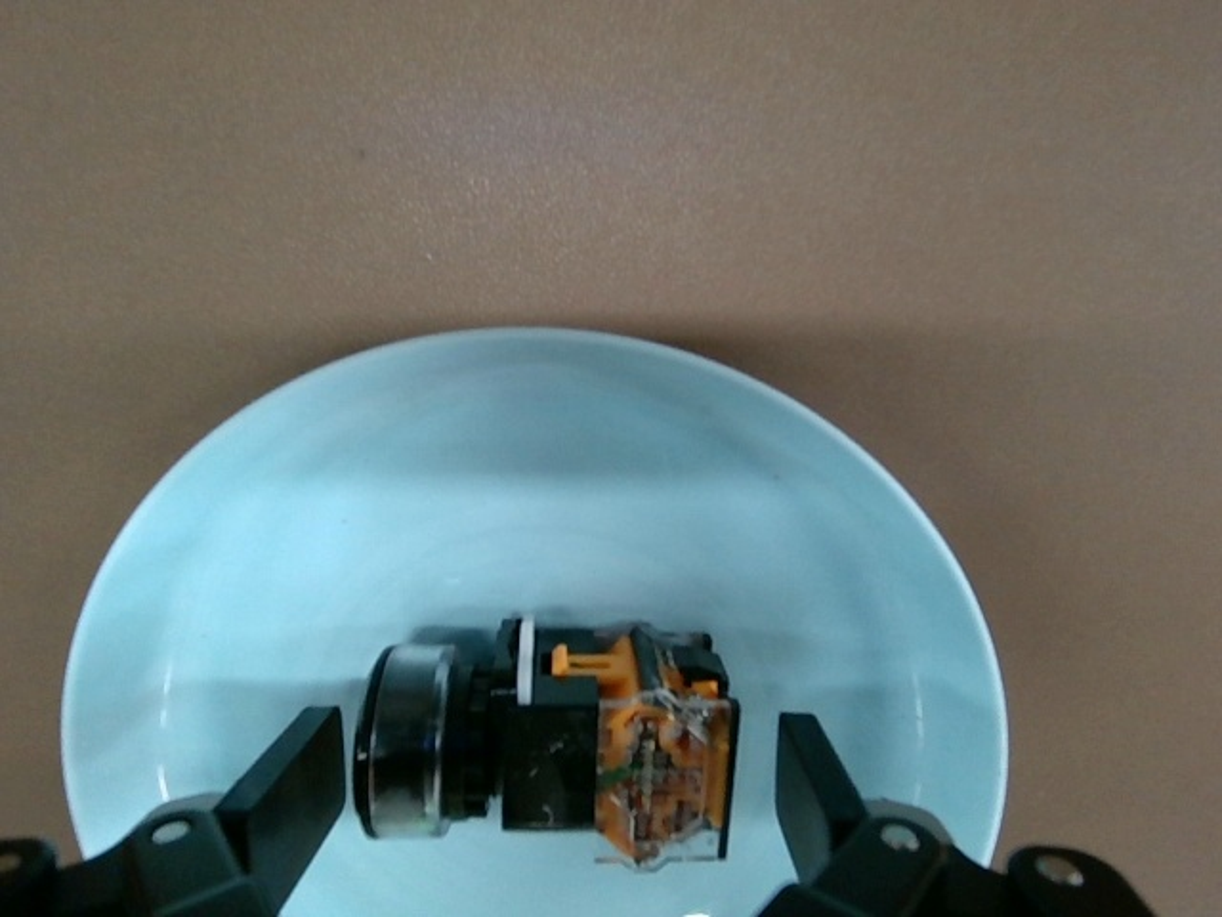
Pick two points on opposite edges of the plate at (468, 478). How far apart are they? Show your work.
Physical span ≈ 16.7 cm
Edges: (79, 622), (984, 622)
Apparent span = 984 - 79 = 905 px
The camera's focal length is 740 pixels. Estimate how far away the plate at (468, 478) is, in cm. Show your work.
Depth = focal length * physical span / apparent span = 740 * 16.7 / 905 = 13.7 cm
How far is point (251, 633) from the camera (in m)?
0.15
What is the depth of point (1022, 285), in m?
0.14
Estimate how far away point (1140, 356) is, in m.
0.14
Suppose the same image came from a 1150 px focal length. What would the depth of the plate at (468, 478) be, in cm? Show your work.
Depth = focal length * physical span / apparent span = 1150 * 16.7 / 905 = 21.2 cm
